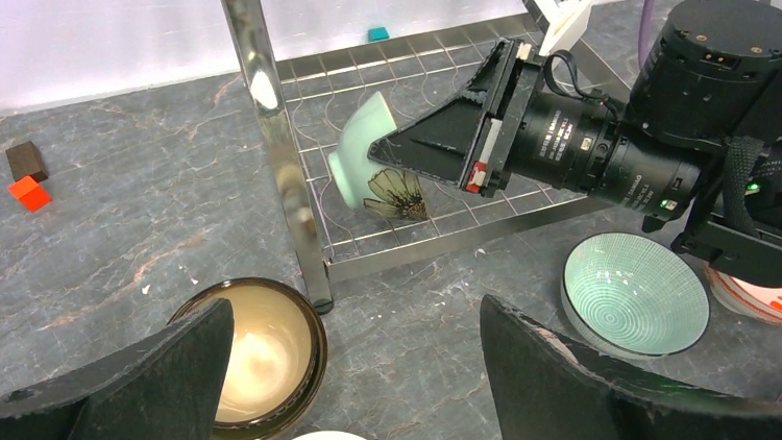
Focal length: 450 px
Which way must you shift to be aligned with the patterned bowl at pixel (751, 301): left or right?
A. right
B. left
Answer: A
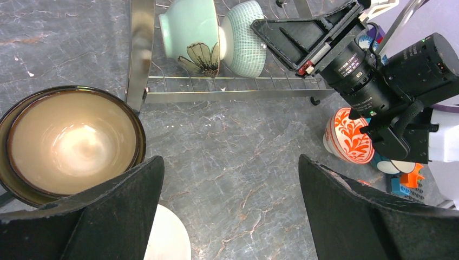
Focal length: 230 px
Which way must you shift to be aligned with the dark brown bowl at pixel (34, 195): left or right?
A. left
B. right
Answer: A
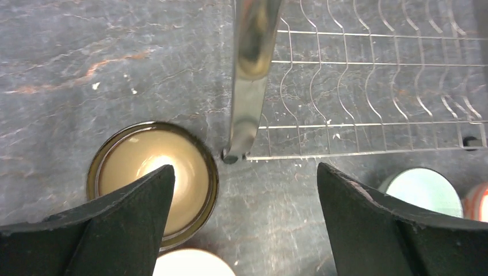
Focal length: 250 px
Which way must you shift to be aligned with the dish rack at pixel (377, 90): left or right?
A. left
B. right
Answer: B
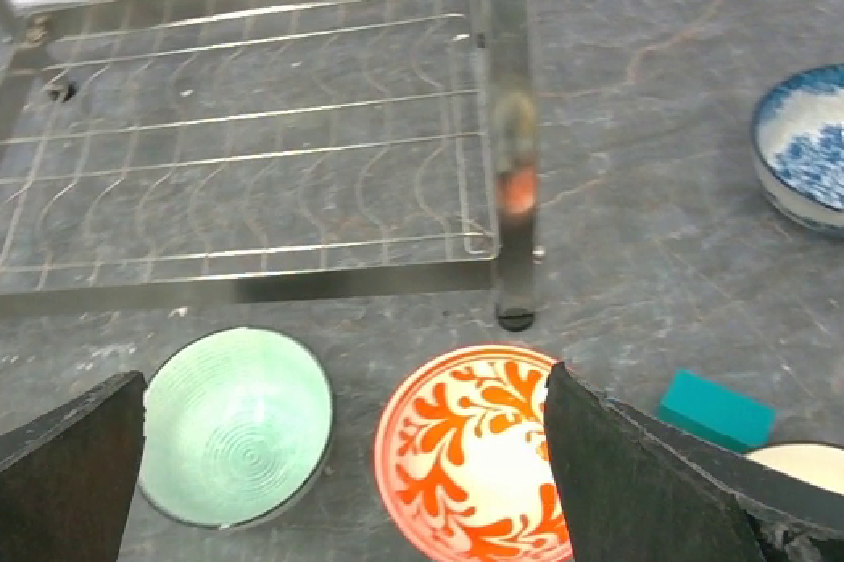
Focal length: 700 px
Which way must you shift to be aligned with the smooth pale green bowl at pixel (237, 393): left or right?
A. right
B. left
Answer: B
